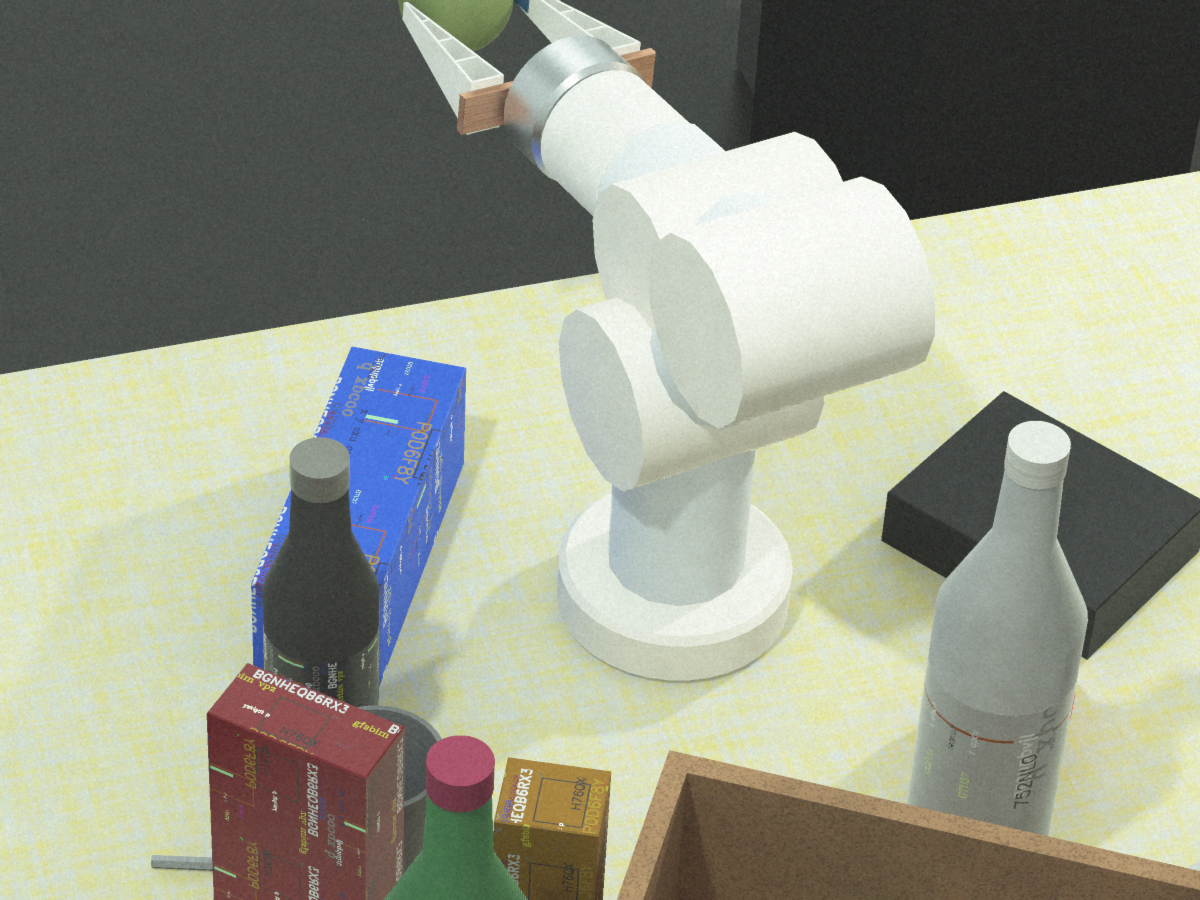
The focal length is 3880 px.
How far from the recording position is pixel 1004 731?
6.374 ft

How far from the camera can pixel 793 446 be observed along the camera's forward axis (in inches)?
90.27

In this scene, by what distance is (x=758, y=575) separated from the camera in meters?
2.16

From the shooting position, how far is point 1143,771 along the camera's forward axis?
2115 mm

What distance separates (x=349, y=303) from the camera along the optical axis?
3.49 m

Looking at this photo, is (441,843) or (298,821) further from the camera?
(298,821)

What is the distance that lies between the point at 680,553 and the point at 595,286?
0.32 m

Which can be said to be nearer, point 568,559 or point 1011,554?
point 1011,554

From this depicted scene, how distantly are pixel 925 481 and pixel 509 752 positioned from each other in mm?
299

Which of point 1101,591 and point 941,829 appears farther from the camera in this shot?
point 1101,591

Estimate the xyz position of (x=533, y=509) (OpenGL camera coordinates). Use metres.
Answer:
(-0.038, -0.034, -2.244)

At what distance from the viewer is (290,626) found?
1.98 m

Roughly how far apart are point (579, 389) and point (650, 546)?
0.329 ft

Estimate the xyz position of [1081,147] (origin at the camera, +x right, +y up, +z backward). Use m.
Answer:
(0.385, 0.242, -3.100)

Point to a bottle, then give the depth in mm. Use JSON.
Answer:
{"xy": [1005, 654], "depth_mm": 1909}

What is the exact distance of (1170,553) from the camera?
86.69 inches

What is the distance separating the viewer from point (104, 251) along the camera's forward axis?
11.560ft

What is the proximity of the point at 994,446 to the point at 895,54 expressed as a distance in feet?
2.83
